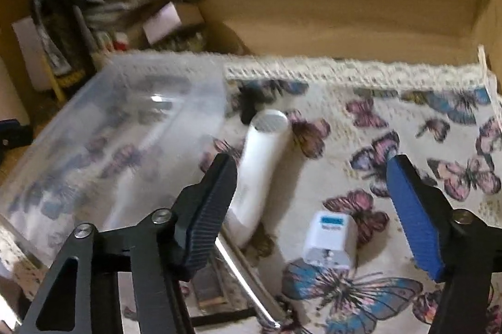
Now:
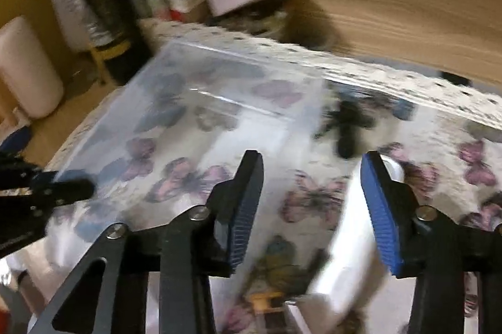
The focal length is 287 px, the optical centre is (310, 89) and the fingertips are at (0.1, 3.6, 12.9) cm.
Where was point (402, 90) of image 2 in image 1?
[296, 74]
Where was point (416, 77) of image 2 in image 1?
[307, 63]
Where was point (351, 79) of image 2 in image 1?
[255, 73]
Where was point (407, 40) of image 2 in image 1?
[302, 40]
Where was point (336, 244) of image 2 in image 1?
[240, 174]
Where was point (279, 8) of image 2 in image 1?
[198, 32]
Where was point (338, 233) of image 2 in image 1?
[241, 169]
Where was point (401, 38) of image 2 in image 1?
[296, 39]
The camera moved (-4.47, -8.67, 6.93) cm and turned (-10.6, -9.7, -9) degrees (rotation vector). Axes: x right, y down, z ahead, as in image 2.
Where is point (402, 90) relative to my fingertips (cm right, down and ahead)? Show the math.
Match in image 1: (296, 74)
Lens distortion: small
With the camera's turn undone = (296, 74) rotated by (10.6, 9.7, 9) degrees = (352, 21)
Parallax in y = 21 − 90 = -69 px
Pixels from centre = 21 − 89 = -68 px
Depth = (focal length × move down − pixels from centre × move ahead) ÷ parallax = (287 × (-8.67) − (-68) × 6.93) ÷ (-69) = (-2488.29 − (-471.24)) ÷ (-69) = -2017.05 ÷ (-69) = 29.2 cm
Right of the camera ≈ 9.8 cm
Down from the camera ≈ 0.1 cm
Offset = (right, down, depth) − fingertips = (9.8, 0.1, 29.2) − (0.1, 3.6, 12.9) = (9.7, -3.5, 16.3) cm
Would the fingertips close on that exact spot? no
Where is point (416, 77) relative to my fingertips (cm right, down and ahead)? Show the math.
Match in image 1: (307, 63)
Lens distortion: small
With the camera's turn undone = (307, 63) rotated by (10.6, 9.7, 9) degrees = (365, 11)
Parallax in y = 11 − 77 = -66 px
Pixels from centre = 11 − 89 = -78 px
Depth = (focal length × move down − pixels from centre × move ahead) ÷ parallax = (287 × (-8.67) − (-78) × 6.93) ÷ (-66) = (-2488.29 − (-540.54)) ÷ (-66) = -1947.75 ÷ (-66) = 29.5 cm
Right of the camera ≈ 11.5 cm
Down from the camera ≈ -1.3 cm
Offset = (right, down, depth) − fingertips = (11.5, -1.3, 29.5) − (0.1, 3.6, 12.9) = (11.4, -4.9, 16.6) cm
Would the fingertips close on that exact spot? no
